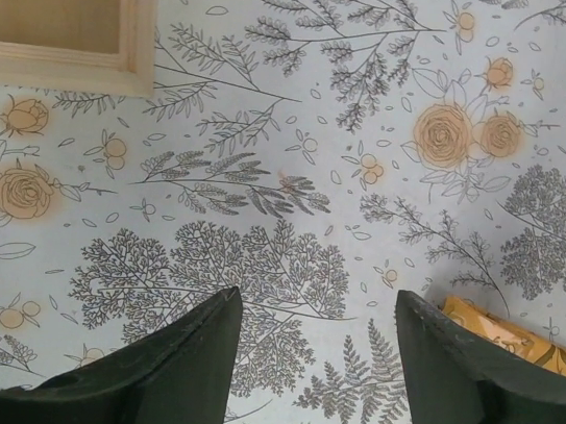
Operator: Along the tool's pointing axis, how far past the tip is the floral cloth seen at x=483, y=145? Roughly is fine. Reply in plain English.
Robot: The gripper's remaining advance to be level with the floral cloth seen at x=483, y=145 is 15 cm.
Operator: Exercise: find the lateral displacement from the fingertips to the floral cloth seen at x=483, y=145. Roughly is fine. Reply in plain English.
Robot: Measured left/right from the fingertips, the floral cloth seen at x=483, y=145 sits 11 cm right.
